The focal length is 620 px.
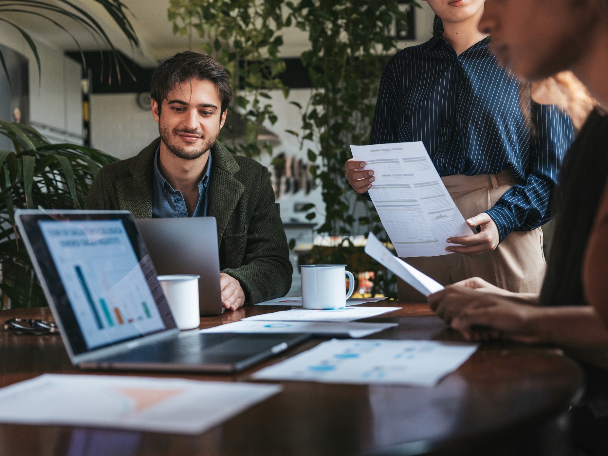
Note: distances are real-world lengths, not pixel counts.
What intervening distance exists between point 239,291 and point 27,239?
0.75m

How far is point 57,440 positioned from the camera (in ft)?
1.74

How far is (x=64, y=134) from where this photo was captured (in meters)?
5.81

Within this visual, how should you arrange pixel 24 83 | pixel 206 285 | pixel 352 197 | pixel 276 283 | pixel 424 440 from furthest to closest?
pixel 352 197, pixel 24 83, pixel 276 283, pixel 206 285, pixel 424 440

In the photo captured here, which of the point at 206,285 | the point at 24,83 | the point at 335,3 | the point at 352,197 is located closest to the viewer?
the point at 206,285

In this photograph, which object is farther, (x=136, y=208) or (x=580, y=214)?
(x=136, y=208)

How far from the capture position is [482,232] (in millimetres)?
1578

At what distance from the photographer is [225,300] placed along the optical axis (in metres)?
1.44

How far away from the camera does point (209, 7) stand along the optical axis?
283 centimetres

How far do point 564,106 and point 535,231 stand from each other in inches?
26.8

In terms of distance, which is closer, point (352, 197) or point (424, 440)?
point (424, 440)

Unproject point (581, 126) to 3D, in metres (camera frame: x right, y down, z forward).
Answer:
(0.48, -0.18, 1.08)

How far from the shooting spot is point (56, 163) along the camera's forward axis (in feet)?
7.32

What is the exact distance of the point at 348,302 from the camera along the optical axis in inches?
60.3

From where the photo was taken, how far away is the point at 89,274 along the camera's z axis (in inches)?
35.1

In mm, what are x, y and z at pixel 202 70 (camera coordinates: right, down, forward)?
(-347, -535, 2093)

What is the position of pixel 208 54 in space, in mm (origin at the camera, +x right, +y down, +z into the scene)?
(-482, -871, 3087)

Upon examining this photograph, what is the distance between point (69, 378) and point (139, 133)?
635 centimetres

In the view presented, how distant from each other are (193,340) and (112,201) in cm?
102

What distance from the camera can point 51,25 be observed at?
516 centimetres

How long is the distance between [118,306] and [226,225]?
944 mm

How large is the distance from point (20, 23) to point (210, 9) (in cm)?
300
